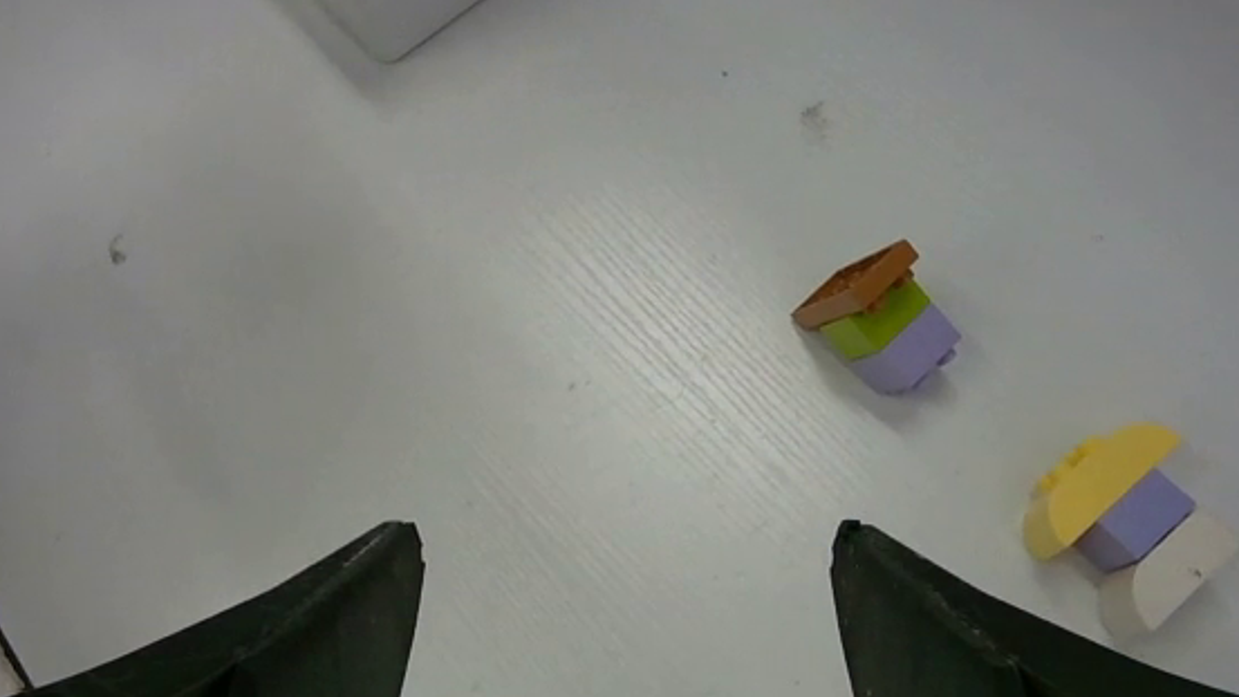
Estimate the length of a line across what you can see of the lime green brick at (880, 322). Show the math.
Real size ≈ 4.1 cm
Edge pixels: (835, 347), (926, 298)
Size in pixels = sqrt((926 - 835)^2 + (347 - 298)^2) = 103 px
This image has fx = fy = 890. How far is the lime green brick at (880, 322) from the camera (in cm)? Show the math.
Depth = focal length * real size / size in pixels = 890 * 4.1 / 103 = 35.4 cm
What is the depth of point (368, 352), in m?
0.411
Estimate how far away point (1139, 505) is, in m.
0.321
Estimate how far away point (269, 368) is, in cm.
41.4
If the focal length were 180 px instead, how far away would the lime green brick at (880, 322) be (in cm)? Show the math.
Depth = focal length * real size / size in pixels = 180 * 4.1 / 103 = 7.2 cm
